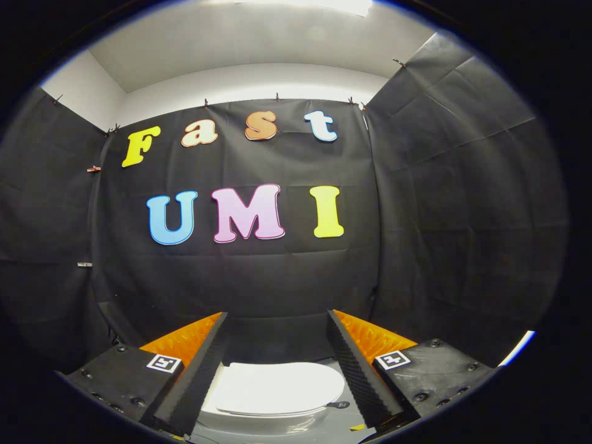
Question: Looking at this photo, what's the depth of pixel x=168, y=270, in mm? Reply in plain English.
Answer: Pixel x=168, y=270 sits 875 millimeters from the camera.

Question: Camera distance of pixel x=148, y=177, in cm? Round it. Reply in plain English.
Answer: The depth of pixel x=148, y=177 is 96 centimeters.

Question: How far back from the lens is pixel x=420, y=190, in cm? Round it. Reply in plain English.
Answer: Seen from the camera, pixel x=420, y=190 lies at a depth of 89 centimeters.

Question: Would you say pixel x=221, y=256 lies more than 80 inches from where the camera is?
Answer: no

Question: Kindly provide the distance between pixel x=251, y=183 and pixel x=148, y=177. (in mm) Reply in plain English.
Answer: The estimated distance from pixel x=148, y=177 to pixel x=251, y=183 is 663 millimeters.

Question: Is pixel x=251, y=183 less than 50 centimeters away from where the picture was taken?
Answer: no

